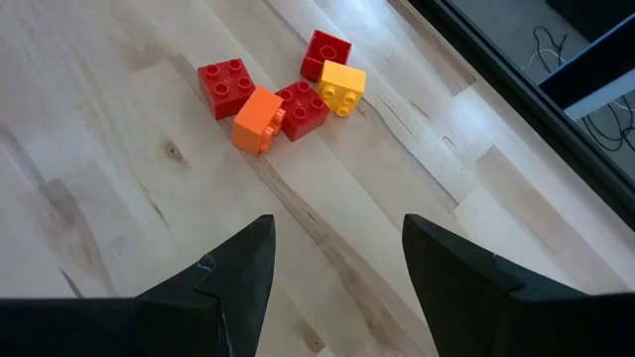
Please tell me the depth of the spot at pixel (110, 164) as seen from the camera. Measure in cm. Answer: Roughly 20.0 cm.
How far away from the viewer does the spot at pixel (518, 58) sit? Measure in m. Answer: The spot at pixel (518, 58) sits about 1.706 m away.
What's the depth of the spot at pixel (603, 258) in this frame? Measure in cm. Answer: It's 26.6 cm away.
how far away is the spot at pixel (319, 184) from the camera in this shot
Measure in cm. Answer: I'd estimate 22.9 cm.
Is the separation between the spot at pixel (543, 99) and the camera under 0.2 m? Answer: no
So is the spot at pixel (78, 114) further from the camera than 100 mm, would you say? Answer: yes
